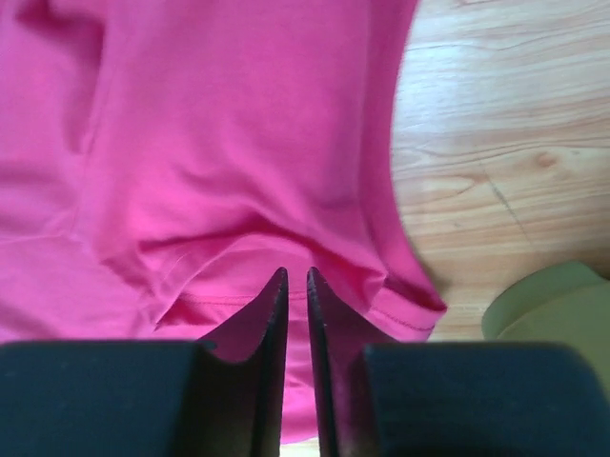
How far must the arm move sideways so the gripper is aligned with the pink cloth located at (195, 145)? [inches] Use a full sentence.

The lateral move that lines the hand up with the pink cloth located at (195, 145) is 1.9 inches left.

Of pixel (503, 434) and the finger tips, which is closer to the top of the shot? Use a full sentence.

The finger tips are closer to the top edge than pixel (503, 434).

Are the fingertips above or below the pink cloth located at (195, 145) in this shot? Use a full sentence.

The fingertips appear below the pink cloth located at (195, 145) in the shot.

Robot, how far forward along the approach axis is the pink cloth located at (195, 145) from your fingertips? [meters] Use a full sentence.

To be level with the pink cloth located at (195, 145), the gripper must still advance 0.057 meters.

